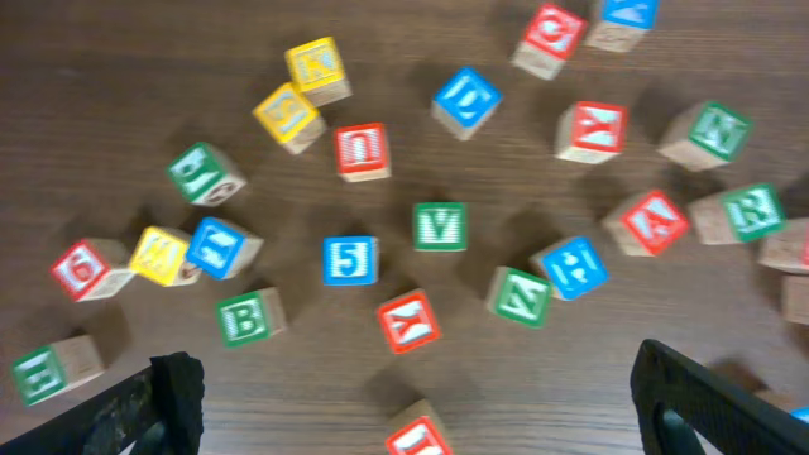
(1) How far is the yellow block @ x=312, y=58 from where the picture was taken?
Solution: 10.4 in
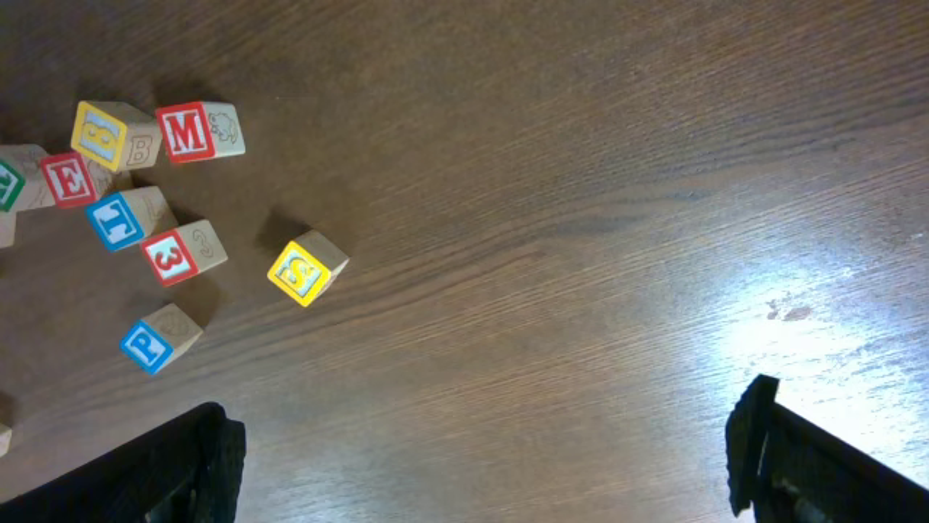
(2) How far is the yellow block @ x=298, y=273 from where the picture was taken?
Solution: 11.0 in
